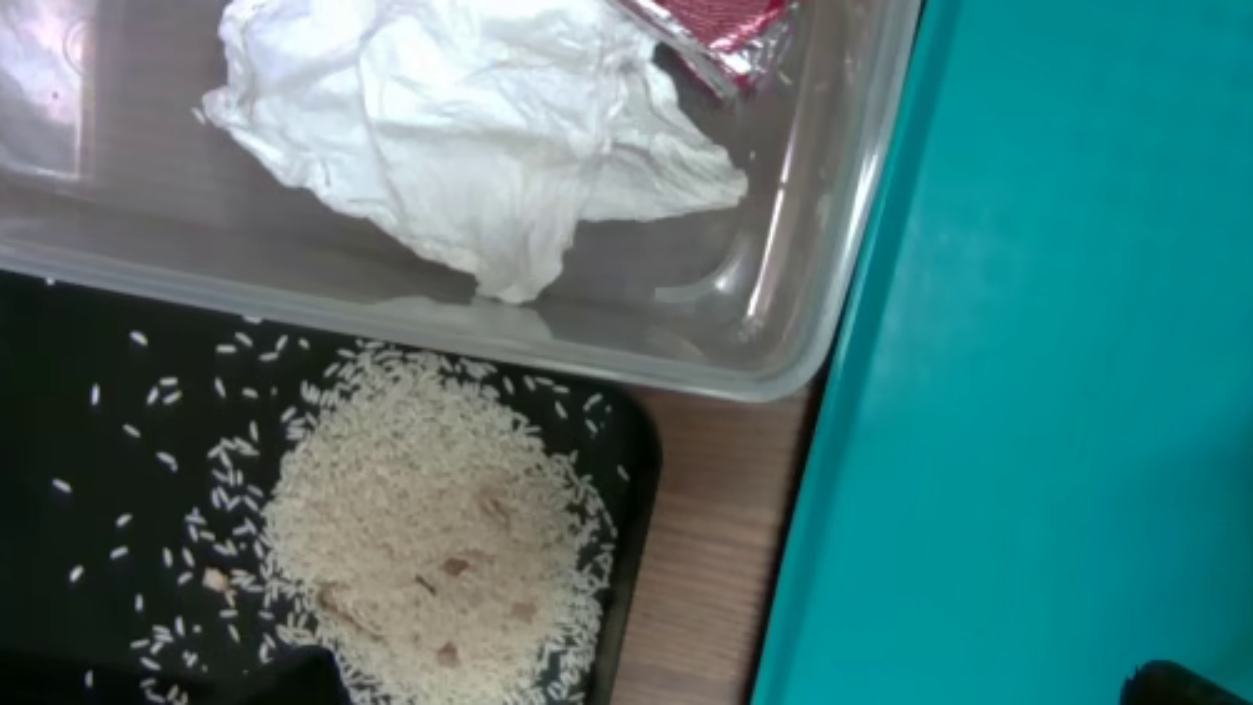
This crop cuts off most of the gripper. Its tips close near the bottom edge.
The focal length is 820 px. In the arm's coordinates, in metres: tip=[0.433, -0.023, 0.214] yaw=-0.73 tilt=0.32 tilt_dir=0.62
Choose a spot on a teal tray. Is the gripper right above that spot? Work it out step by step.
Teal tray: at (1216, 133)
Spot straight below the gripper: (694, 416)
Gap right in the image ≈ 0.197 m
Gap up in the image ≈ 0.109 m
Image right, in the arm's axes = (cos(yaw), sin(yaw)) = (cos(-0.73), sin(-0.73)) = (0.745, -0.667)
Image up, in the arm's axes = (-sin(yaw), cos(yaw)) = (0.667, 0.745)
Move = gap right · image right + gap up · image up = 0.197 · (0.745, -0.667) + 0.109 · (0.667, 0.745) = (0.219, -0.050) m
Goal = tip + move = (0.433, -0.023) + (0.219, -0.050) = (0.652, -0.073) m
Length of the move = √(0.219² + (-0.050)²) = 0.225 m
Lined up (within 0.02 m)? 0.225 ≥ 0.02, so no
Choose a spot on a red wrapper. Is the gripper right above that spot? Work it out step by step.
Red wrapper: at (716, 1)
Spot straight below the gripper: (694, 416)
Gap right in the image ≈ 0.006 m
Gap up in the image ≈ 0.138 m
Image right, in the arm's axes = (cos(yaw), sin(yaw)) = (cos(-0.73), sin(-0.73)) = (0.745, -0.667)
Image up, in the arm's axes = (-sin(yaw), cos(yaw)) = (0.667, 0.745)
Move = gap right · image right + gap up · image up = 0.006 · (0.745, -0.667) + 0.138 · (0.667, 0.745) = (0.097, 0.099) m
Goal = tip + move = (0.433, -0.023) + (0.097, 0.099) = (0.530, 0.076) m
Length of the move = √(0.097² + 0.099²) = 0.139 m
Lined up (within 0.02 m)? 0.139 ≥ 0.02, so no
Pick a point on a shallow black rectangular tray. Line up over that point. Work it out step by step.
Shallow black rectangular tray: at (26, 631)
Spot straight below the gripper: (694, 416)
Gap right in the image ≈ -0.255 m
Gap up in the image ≈ -0.084 m
Image right, in the arm's axes = (cos(yaw), sin(yaw)) = (cos(-0.73), sin(-0.73)) = (0.745, -0.667)
Image up, in the arm's axes = (-sin(yaw), cos(yaw)) = (0.667, 0.745)
Move = gap right · image right + gap up · image up = -0.255 · (0.745, -0.667) + (-0.084) · (0.667, 0.745) = (-0.246, 0.108) m
Goal = tip + move = (0.433, -0.023) + (-0.246, 0.108) = (0.187, 0.085) m
Length of the move = √((-0.246)² + 0.108²) = 0.269 m
Already lined up (within 0.02 m)? 0.269 ≥ 0.02, so no
